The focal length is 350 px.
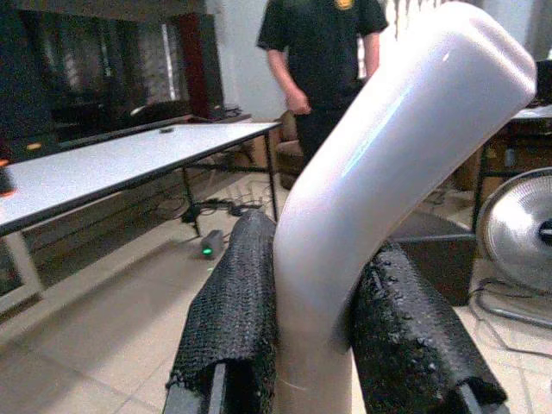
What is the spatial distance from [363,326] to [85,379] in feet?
4.22

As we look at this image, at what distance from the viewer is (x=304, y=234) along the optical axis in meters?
0.07

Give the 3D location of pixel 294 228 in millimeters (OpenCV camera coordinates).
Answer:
(4, 5, 73)

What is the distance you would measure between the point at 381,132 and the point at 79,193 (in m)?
0.87

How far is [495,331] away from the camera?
107.9 cm

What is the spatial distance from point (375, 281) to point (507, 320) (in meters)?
1.33

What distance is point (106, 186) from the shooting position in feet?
2.75

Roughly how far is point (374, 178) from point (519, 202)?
4.295 feet

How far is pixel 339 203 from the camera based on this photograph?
67mm

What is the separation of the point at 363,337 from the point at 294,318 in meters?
0.01

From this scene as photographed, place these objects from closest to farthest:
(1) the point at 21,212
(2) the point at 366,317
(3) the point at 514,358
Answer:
(2) the point at 366,317, (1) the point at 21,212, (3) the point at 514,358

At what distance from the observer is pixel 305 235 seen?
7.1cm

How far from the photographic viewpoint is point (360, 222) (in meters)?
0.07

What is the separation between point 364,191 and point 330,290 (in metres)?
0.02

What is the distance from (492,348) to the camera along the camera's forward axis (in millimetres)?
1027

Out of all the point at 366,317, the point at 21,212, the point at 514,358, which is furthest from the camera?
the point at 514,358

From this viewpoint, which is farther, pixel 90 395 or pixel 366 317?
pixel 90 395

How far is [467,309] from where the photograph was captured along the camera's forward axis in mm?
1188

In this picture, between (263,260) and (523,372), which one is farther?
(523,372)

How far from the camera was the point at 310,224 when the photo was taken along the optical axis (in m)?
0.07

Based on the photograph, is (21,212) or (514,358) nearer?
(21,212)

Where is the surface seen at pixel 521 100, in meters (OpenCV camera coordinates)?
(0.047, -0.020, 0.067)

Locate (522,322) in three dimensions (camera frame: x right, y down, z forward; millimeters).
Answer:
(785, 378, 1110)
